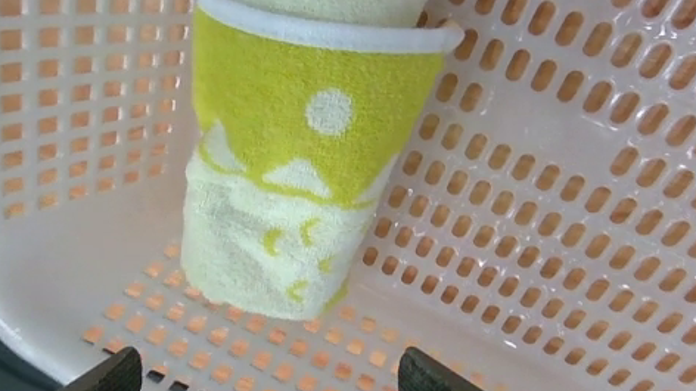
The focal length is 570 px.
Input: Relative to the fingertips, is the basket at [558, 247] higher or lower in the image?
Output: Higher
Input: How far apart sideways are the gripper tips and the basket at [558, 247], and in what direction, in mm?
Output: 113 mm right
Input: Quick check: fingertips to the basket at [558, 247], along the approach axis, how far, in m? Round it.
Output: About 0.08 m
